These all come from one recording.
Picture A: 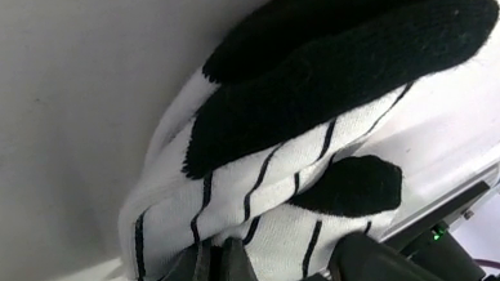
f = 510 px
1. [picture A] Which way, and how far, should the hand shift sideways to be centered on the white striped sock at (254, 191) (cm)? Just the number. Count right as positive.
0.9
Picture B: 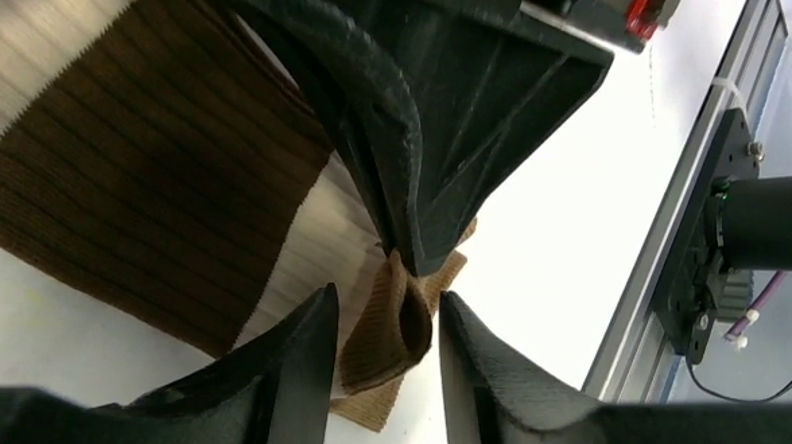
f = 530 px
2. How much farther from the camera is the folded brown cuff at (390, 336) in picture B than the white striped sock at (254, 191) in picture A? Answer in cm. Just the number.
2.1
